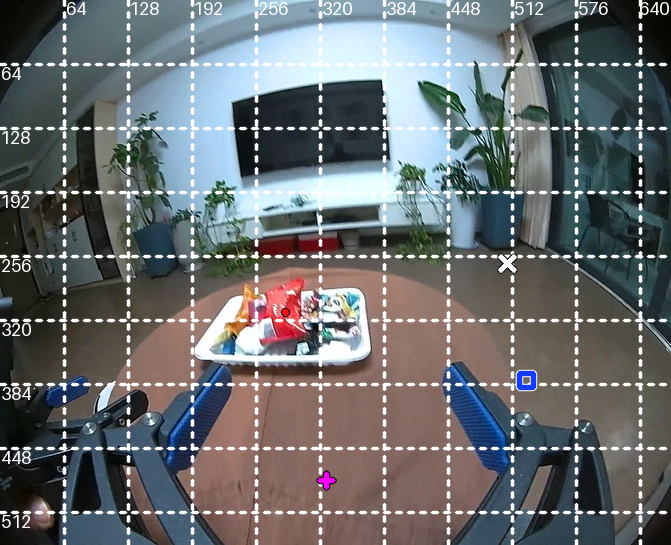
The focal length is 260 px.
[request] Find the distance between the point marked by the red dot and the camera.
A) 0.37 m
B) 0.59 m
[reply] A
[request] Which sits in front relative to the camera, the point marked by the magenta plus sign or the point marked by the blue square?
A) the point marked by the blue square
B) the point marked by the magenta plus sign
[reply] B
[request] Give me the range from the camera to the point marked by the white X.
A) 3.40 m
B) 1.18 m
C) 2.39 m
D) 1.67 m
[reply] D
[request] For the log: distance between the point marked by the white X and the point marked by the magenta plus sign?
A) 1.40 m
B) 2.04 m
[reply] B
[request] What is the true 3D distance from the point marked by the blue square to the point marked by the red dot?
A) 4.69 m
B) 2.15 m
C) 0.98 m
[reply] C
